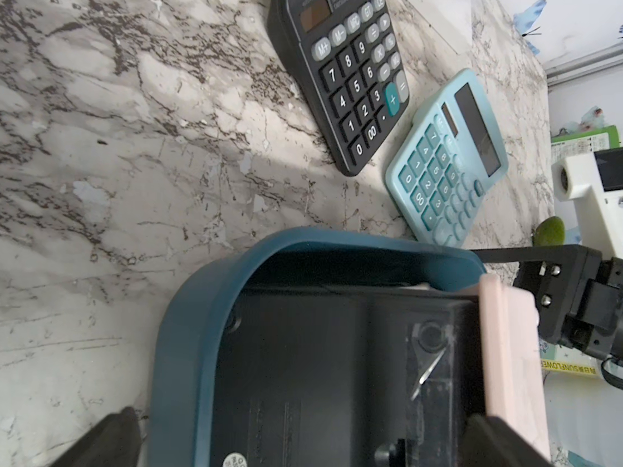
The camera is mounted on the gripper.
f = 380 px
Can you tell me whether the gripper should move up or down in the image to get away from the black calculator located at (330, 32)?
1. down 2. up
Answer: 1
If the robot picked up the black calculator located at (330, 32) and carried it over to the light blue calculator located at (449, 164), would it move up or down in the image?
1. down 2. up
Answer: 1
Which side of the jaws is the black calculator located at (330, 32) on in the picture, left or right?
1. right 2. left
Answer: 1
